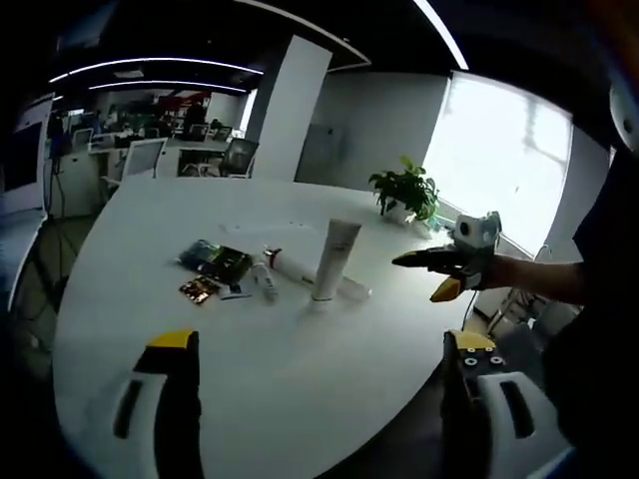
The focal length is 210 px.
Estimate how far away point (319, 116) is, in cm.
361.5
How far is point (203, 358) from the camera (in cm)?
22.7
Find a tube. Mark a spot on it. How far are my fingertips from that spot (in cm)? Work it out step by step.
Where the fingertips would meet: pixel (319, 320), depth ~ 12.4 cm
Tube: pixel (342, 232), depth ~ 32.0 cm
Ahead = object depth - fingertip depth = 32.0 - 12.4 = 19.6 cm
Right of the fingertips ~ 3.2 cm
Down from the fingertips ~ -6.2 cm
Straight-line distance = sqrt(ahead**2 + right**2 + down**2) = sqrt(19.6**2 + 3.2**2 + (-6.2)**2) = 20.8 cm
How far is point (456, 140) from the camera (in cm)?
200.2
